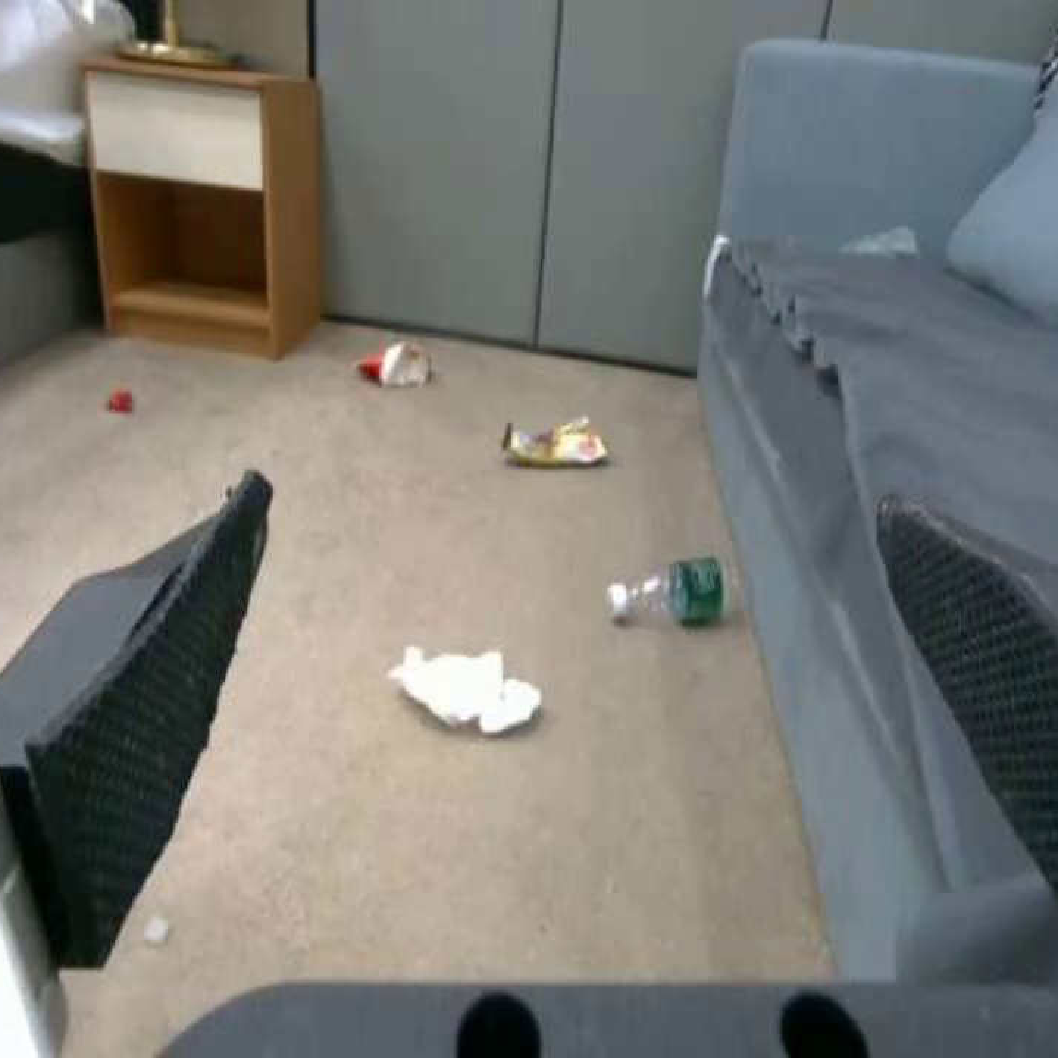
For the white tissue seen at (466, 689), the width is 7.6 centimeters.
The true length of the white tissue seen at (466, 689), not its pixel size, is 14.8 centimeters.
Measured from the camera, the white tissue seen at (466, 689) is 74.7 centimeters away.
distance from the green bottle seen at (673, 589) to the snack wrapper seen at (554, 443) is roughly 43.3 centimeters
